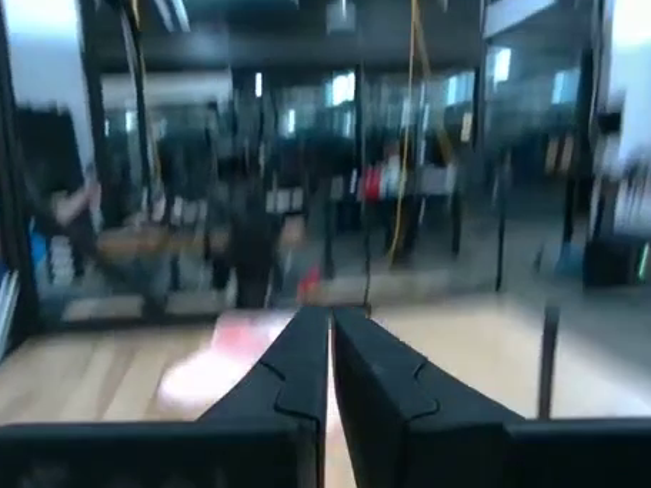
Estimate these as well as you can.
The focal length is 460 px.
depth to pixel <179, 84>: 12.9 ft
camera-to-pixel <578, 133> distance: 14.2 ft
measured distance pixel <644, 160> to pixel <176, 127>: 12.6 ft
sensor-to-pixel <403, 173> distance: 15.1 ft
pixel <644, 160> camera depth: 12.5 ft
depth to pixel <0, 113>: 2.1 ft
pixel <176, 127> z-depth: 13.0 ft
